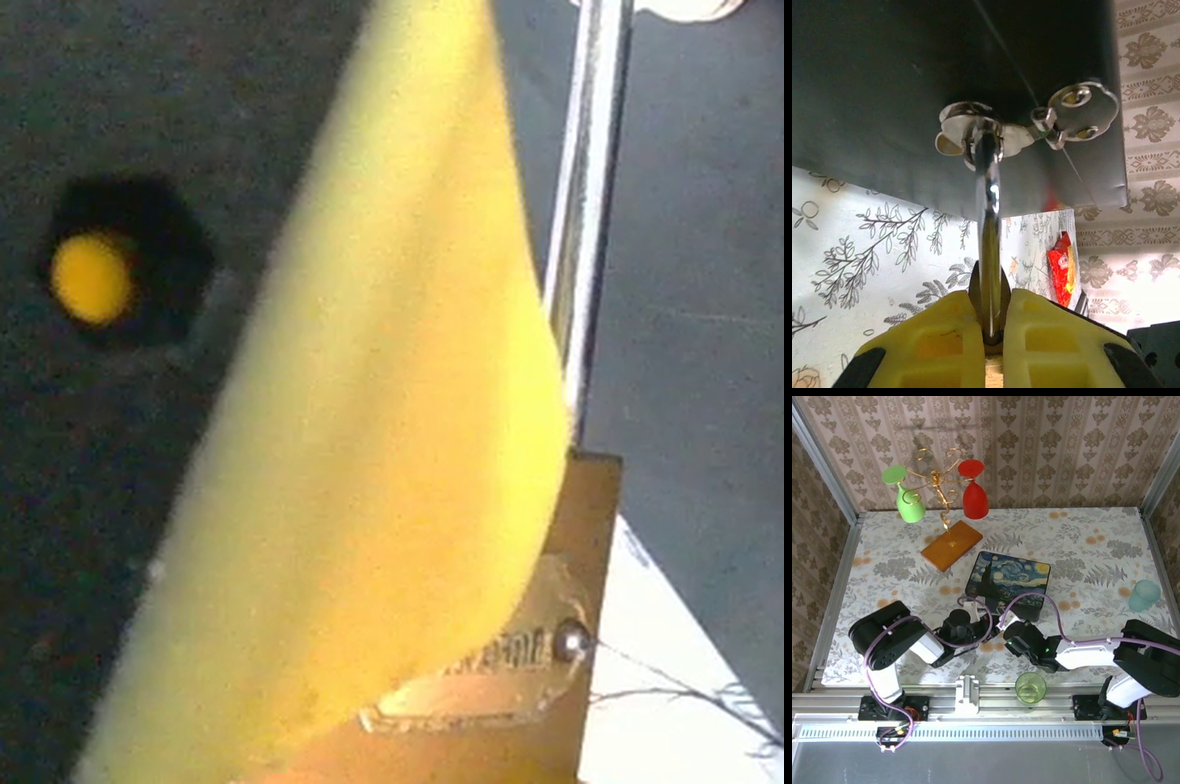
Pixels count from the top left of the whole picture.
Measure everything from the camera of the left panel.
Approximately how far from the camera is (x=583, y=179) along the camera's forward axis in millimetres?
82

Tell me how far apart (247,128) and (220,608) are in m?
0.02

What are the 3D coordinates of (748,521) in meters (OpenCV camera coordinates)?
(0.044, 0.016, 0.126)

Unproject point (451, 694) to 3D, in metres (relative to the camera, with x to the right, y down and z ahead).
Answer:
(0.004, 0.020, 0.068)

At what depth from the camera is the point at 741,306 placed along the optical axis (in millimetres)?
114

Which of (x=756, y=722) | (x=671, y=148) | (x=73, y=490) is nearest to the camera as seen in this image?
(x=73, y=490)

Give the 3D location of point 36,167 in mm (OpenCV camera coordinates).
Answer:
(-11, -7, 30)

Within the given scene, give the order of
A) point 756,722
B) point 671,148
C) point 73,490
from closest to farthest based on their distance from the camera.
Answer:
point 73,490 < point 671,148 < point 756,722

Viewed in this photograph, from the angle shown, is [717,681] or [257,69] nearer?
[257,69]

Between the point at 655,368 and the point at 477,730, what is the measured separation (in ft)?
0.23

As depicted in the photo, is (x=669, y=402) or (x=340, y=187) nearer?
(x=340, y=187)

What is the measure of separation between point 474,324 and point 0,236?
0.070 ft

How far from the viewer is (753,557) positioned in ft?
0.42

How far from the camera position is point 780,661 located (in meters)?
0.13

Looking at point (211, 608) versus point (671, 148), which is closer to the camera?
point (211, 608)

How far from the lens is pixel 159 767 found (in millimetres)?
33

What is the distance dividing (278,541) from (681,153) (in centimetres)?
9.0

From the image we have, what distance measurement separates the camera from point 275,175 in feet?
0.11

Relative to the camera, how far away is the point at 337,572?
0.04 m

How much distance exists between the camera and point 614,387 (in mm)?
135

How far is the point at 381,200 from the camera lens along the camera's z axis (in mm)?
36

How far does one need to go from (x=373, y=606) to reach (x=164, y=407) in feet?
0.05
